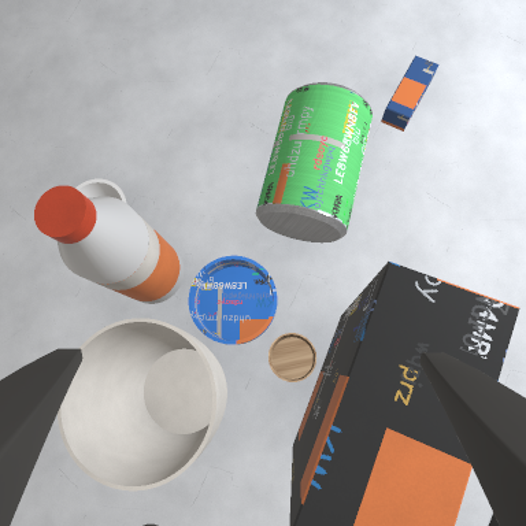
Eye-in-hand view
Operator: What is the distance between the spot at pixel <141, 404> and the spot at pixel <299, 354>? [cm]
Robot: 13.6
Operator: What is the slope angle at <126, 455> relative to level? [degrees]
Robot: 85
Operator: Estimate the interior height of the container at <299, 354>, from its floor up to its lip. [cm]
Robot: 2.7
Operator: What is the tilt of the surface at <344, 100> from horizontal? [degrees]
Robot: 20
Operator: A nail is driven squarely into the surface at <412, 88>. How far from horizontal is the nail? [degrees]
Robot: 90
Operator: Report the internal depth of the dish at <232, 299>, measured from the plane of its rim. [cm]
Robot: 2.0
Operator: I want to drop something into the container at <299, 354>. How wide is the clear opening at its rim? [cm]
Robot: 3.4
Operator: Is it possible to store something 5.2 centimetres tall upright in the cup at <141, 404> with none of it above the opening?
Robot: yep
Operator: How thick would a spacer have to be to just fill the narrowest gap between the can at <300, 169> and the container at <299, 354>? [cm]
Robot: 8.1
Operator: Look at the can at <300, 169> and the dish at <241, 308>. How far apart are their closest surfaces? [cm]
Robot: 3.1
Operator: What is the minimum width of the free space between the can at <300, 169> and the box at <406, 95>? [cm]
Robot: 2.4
